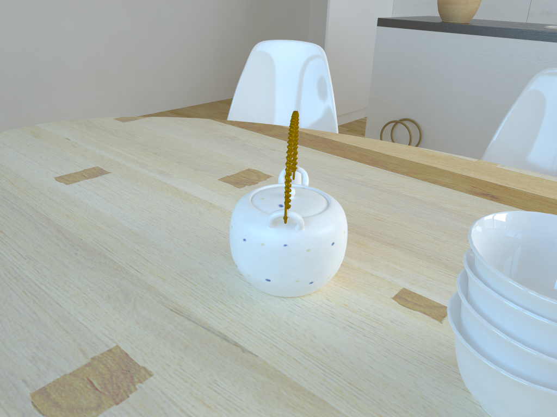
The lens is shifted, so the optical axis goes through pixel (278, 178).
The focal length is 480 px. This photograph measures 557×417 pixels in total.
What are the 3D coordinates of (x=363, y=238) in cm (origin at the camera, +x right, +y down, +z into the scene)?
(13, 9, 73)

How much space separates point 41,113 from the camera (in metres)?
3.47

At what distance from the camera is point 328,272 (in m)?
0.56

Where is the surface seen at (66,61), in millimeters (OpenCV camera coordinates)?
(-1548, -855, 3508)

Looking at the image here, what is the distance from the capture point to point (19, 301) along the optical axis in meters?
0.56

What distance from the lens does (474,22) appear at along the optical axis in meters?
2.32

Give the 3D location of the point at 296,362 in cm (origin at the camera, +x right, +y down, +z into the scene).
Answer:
(2, 18, 48)

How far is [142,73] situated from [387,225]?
3634 mm

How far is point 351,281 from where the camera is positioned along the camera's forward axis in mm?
618

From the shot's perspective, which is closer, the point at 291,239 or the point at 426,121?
the point at 291,239

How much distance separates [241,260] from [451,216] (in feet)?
1.37

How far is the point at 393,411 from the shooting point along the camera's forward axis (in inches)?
16.9

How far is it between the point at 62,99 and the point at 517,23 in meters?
3.03

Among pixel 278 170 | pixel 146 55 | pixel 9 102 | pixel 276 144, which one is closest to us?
pixel 278 170

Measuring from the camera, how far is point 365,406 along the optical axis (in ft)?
1.42

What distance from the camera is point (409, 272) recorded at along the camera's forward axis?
25.3 inches

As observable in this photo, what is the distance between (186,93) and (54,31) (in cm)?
130

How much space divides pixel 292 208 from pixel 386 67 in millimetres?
2025

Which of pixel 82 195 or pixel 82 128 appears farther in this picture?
pixel 82 128

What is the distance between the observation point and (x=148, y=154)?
1041mm

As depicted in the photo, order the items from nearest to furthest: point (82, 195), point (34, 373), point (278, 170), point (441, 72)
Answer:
1. point (34, 373)
2. point (82, 195)
3. point (278, 170)
4. point (441, 72)

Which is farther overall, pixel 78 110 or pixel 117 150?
pixel 78 110

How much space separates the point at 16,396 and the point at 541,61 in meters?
2.13
